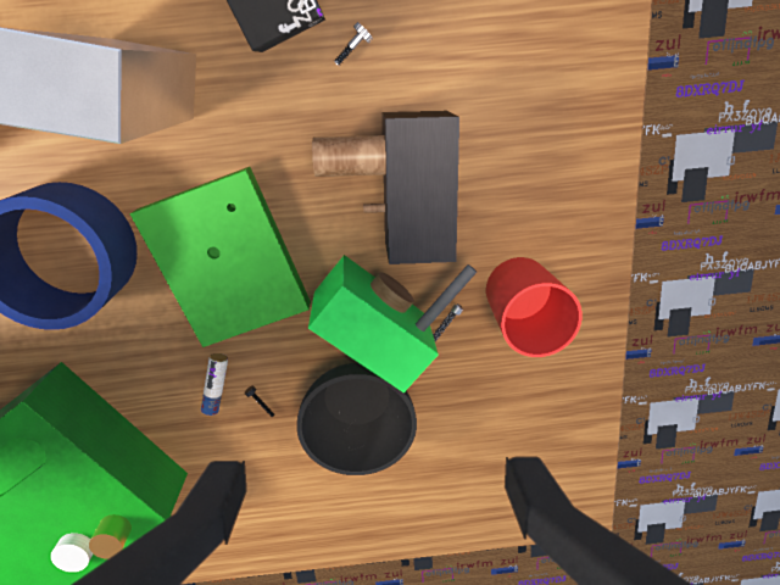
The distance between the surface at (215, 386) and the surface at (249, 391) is 2.7cm.
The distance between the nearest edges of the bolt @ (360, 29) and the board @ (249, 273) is 9.2cm.
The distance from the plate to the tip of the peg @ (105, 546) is 2.0cm.
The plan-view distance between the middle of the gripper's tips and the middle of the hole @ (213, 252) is 10.8cm.
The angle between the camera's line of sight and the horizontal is 68 deg.
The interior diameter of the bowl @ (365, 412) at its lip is 8.4cm.
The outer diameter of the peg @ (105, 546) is 2.4cm.
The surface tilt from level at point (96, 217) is 90 deg.
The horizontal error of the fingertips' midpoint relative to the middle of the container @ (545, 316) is 13.2cm.
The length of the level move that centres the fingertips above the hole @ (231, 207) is 9.3cm.
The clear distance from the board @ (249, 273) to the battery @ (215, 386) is 1.2cm.
